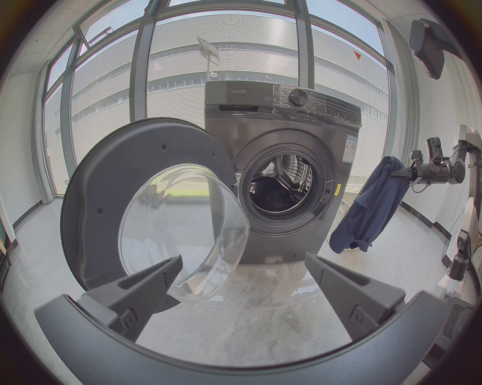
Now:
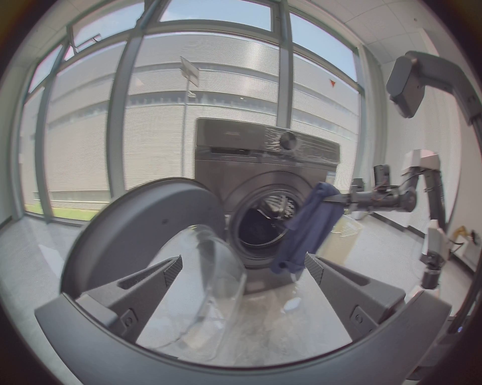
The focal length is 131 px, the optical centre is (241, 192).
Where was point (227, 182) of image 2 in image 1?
[237, 139]
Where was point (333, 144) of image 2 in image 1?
[352, 106]
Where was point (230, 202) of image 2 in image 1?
[241, 160]
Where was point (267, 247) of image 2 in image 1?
[282, 215]
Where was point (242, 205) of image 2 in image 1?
[253, 163]
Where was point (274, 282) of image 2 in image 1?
[289, 256]
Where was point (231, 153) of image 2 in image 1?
[240, 111]
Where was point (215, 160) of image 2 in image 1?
[224, 117]
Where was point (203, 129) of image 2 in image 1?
[211, 89]
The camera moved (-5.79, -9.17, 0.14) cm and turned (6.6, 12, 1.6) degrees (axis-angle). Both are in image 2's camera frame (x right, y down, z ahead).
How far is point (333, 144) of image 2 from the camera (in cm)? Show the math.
In image 1: (352, 106)
Lens distortion: too large to triangulate
Depth by eye ≈ 45.3 cm
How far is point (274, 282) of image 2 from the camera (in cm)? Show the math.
In image 1: (289, 256)
Lens distortion: too large to triangulate
Depth by eye ≈ 62.7 cm
